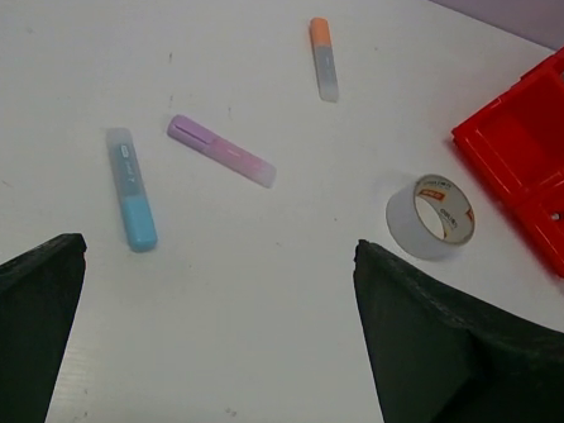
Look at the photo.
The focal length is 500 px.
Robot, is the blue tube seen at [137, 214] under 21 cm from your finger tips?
No.
